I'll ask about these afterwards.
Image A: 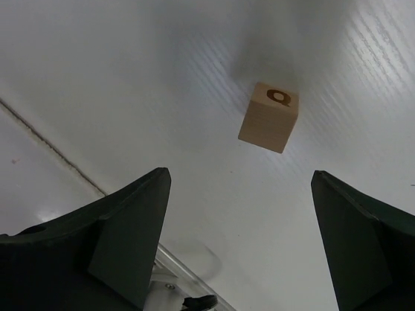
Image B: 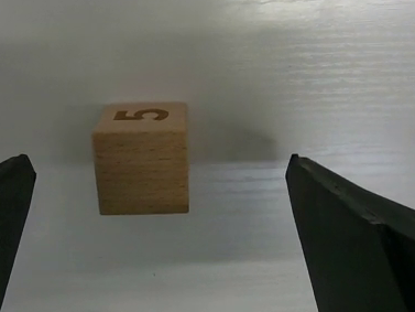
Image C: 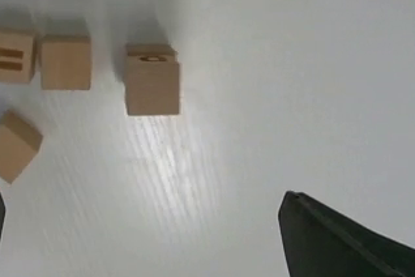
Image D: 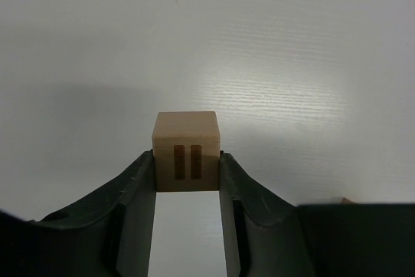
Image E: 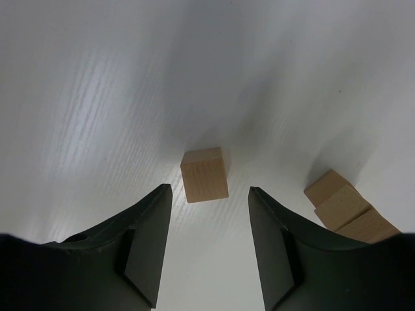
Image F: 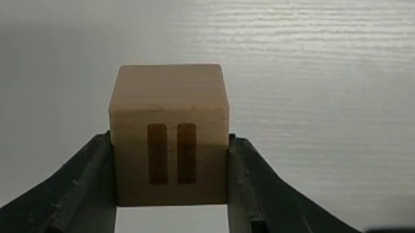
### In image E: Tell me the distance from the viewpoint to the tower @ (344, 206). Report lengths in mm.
166 millimeters

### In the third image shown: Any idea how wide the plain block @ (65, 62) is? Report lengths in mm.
31 millimeters

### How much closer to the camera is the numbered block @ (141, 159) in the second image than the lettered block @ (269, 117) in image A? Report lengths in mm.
37 millimeters

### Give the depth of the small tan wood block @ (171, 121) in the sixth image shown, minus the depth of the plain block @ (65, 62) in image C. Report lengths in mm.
-171 millimeters

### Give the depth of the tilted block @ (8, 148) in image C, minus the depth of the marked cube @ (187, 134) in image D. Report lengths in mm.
186 millimeters

